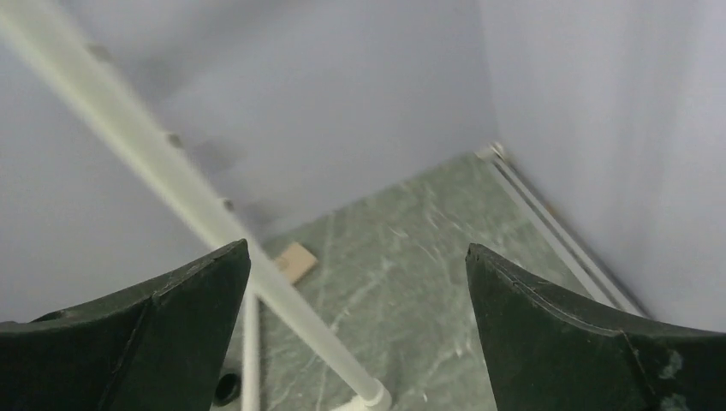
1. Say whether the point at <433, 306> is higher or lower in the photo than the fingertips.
lower
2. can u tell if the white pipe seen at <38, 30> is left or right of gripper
left
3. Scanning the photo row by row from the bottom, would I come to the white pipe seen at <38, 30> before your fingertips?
no
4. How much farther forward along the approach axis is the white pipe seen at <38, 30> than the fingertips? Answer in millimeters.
85
